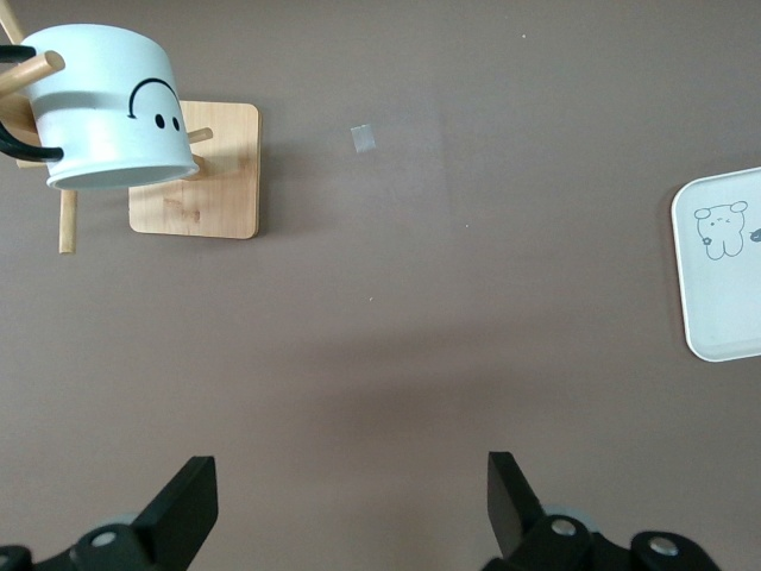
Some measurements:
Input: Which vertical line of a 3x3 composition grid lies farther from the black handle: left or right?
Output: right
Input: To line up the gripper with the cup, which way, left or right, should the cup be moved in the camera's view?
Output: right
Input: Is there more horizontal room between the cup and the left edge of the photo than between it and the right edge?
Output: no
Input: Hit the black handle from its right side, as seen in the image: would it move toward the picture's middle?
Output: no
